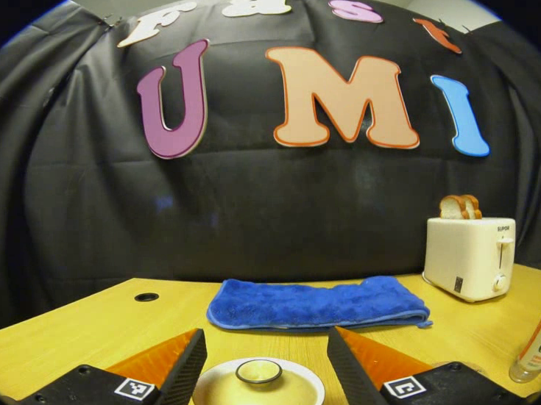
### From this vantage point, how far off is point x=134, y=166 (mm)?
roughly 531 mm

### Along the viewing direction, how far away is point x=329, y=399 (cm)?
roughly 12.7 cm

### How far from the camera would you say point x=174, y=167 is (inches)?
roughly 20.4 in

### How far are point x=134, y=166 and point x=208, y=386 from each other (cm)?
roughly 58.4 cm

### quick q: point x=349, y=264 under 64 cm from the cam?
yes

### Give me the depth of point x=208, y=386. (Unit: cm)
roughly 10.0 cm

